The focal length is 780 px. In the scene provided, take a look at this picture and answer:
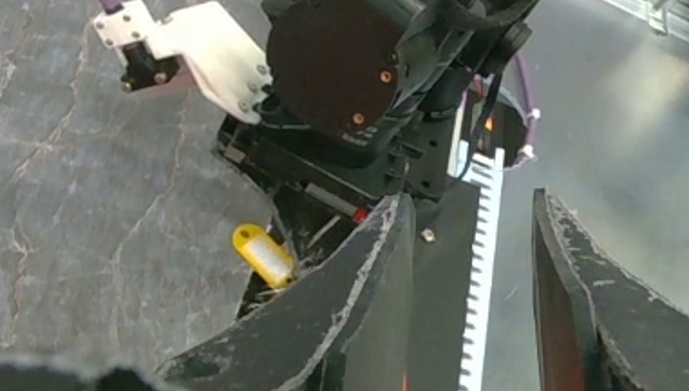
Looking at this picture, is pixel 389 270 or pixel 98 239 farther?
pixel 98 239

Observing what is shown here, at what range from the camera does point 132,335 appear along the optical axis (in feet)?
1.48

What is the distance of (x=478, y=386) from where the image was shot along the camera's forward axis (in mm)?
499

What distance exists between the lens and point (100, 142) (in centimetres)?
50.8

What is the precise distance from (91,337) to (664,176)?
1.592ft

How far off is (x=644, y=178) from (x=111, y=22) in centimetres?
46.6

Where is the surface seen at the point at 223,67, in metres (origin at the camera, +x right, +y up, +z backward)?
(-0.059, 0.065, -0.404)

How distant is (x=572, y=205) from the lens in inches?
24.15

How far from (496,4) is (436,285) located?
0.785ft

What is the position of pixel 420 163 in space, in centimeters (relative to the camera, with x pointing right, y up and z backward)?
(5.7, 2.3, -57.1)

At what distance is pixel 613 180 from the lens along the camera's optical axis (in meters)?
0.65

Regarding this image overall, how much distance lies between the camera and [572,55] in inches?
28.64

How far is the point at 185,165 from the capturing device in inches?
20.38

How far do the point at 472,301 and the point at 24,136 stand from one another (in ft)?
0.97

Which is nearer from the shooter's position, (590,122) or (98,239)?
(98,239)

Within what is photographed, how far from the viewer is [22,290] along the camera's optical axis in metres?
0.45

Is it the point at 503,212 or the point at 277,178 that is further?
the point at 503,212

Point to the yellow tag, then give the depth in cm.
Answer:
(263, 254), 48.8 cm
